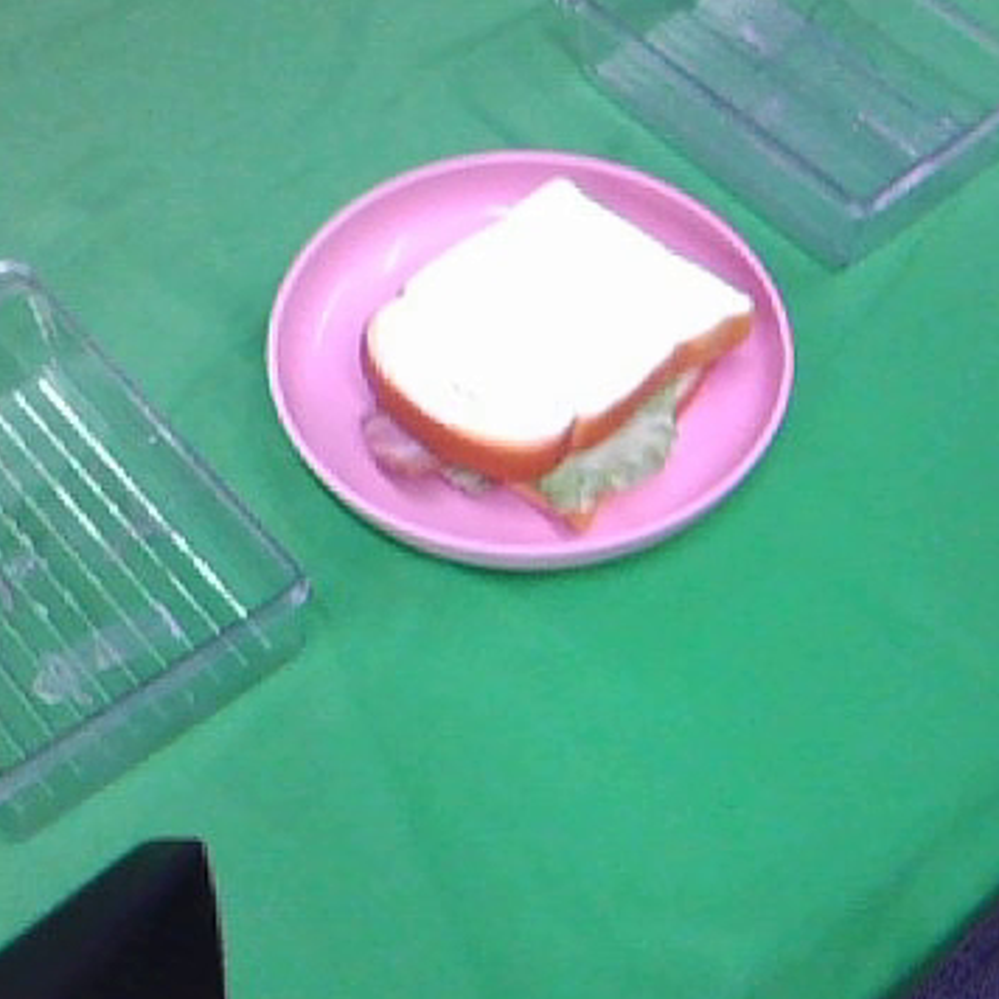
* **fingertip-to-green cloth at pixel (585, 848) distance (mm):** 368
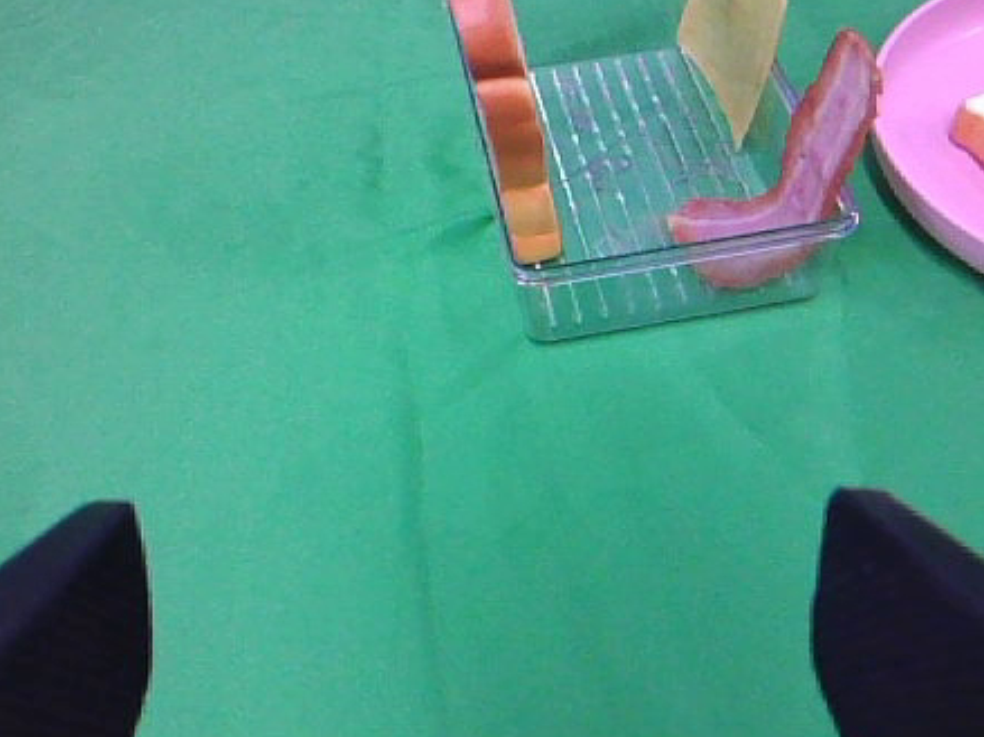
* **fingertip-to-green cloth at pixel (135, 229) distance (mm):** 420
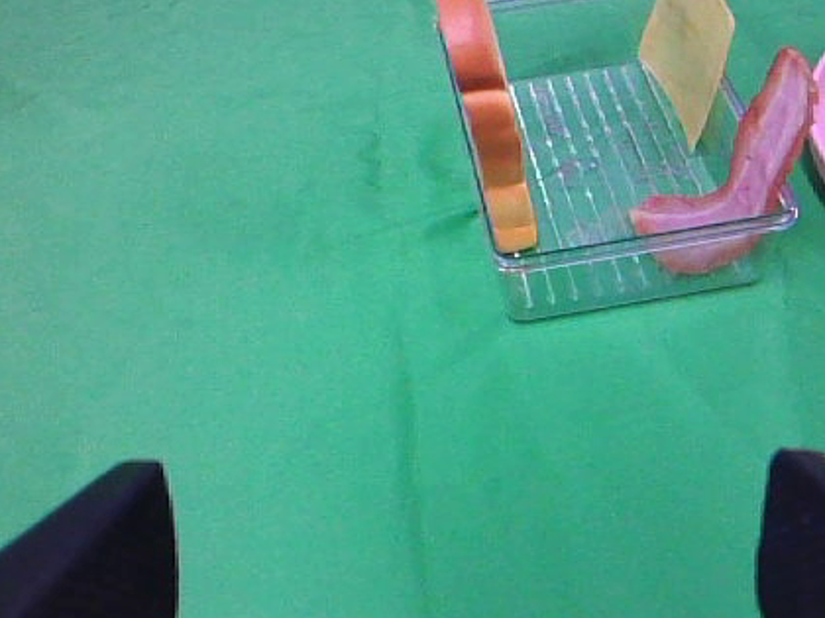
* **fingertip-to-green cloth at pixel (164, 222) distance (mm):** 420
